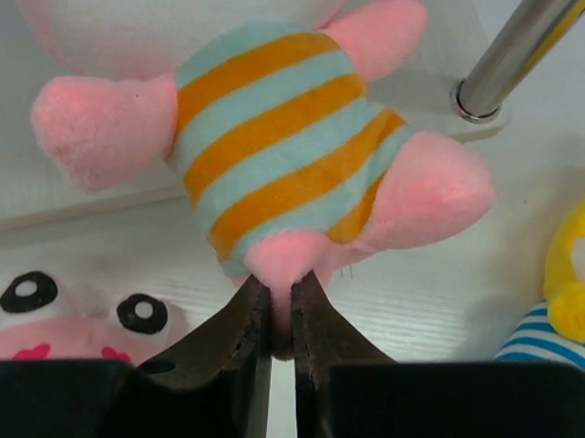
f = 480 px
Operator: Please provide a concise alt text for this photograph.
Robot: A black gripper holds a plush toy in a striped outfit above a pale surface, with other soft toys nearby.
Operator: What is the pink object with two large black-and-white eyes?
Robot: It appears to be a pink plush toy with a face.
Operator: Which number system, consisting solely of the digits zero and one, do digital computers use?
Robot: The binary system
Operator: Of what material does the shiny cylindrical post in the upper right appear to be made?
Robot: Polished metal
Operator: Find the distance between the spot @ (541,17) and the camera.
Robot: approximately 0.198 metres
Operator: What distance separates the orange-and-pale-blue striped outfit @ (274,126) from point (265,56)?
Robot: approximately 0.023 metres
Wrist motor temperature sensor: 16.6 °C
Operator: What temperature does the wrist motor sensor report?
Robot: 16.6 °C
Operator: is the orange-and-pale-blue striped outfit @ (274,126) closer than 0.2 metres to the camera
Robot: yes
